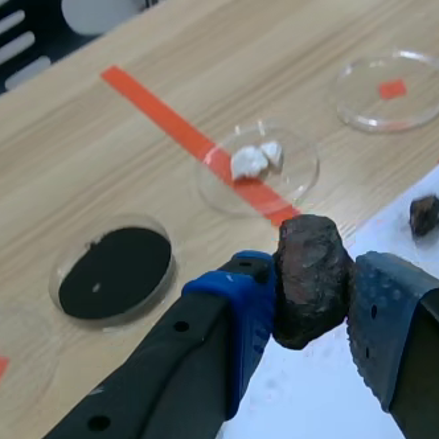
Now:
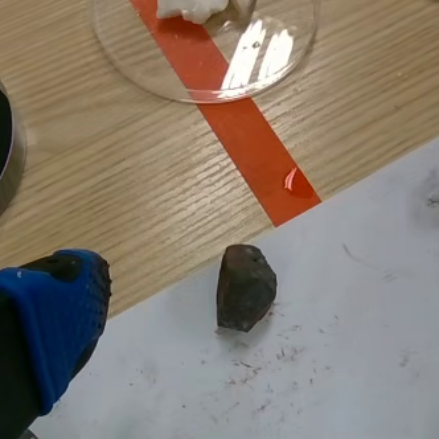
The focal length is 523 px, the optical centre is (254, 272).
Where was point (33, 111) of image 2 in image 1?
[177, 239]
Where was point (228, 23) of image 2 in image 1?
[270, 173]
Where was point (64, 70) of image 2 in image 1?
[189, 216]
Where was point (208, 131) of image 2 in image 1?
[271, 226]
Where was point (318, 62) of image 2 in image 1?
[323, 179]
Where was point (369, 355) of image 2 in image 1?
hidden
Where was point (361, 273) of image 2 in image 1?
hidden
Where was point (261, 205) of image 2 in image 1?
hidden
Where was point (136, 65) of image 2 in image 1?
[226, 204]
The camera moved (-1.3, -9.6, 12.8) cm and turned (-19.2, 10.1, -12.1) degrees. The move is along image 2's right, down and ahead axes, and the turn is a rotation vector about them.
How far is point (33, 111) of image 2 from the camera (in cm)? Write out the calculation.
In image 1: (177, 239)
Lens distortion: small
With the camera's turn undone = (177, 239) rotated by (19.2, -10.1, 12.1) degrees = (98, 18)
Parallax in y = 18 - 111 = -93 px
Pixels from centre = 18 - 272 = -254 px
Depth = (focal length * move down - pixels from centre * move ahead) / parallax = (523 * (-9.6) - (-254) * 12.8) / (-93) = (-5020.8 - (-3251.2)) / (-93) = -1769.6 / (-93) = 19.0 cm
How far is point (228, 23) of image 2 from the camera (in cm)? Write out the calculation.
In image 1: (270, 173)
Lens distortion: small
With the camera's turn undone = (270, 173) rotated by (19.2, -10.1, 12.1) degrees = (217, -33)
Parallax in y = -33 - 23 = -56 px
Pixels from centre = -33 - 272 = -305 px
Depth = (focal length * move down - pixels from centre * move ahead) / parallax = (523 * (-9.6) - (-305) * 12.8) / (-56) = (-5020.8 - (-3904)) / (-56) = -1116.8 / (-56) = 19.9 cm
